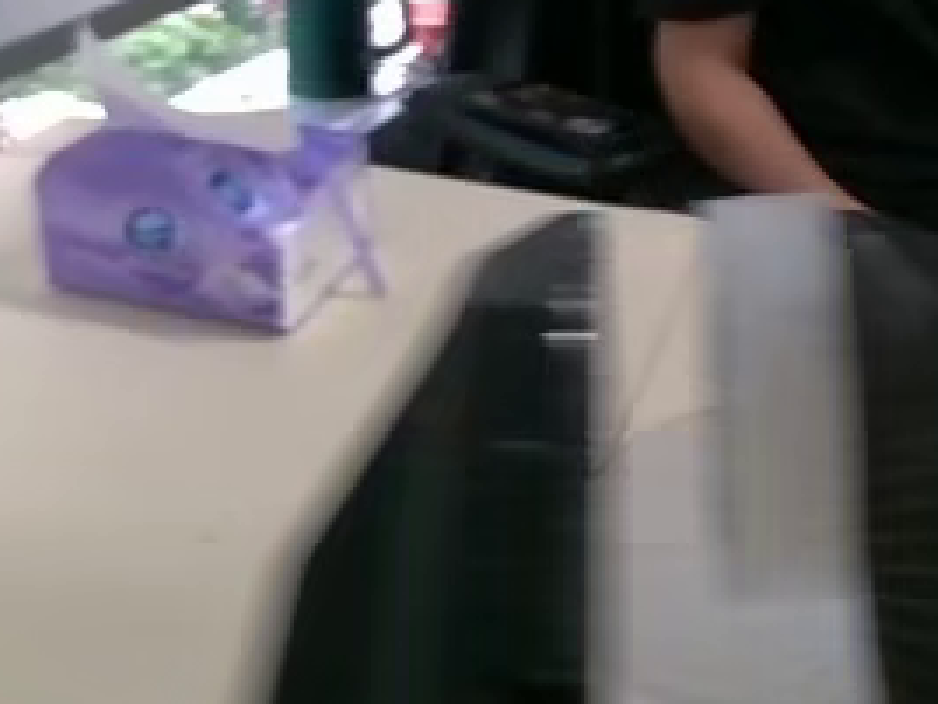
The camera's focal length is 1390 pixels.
The purple tissue box is approximately 7.4 centimeters in width.
Judging from the image, the purple tissue box is about 13.5 centimeters long.
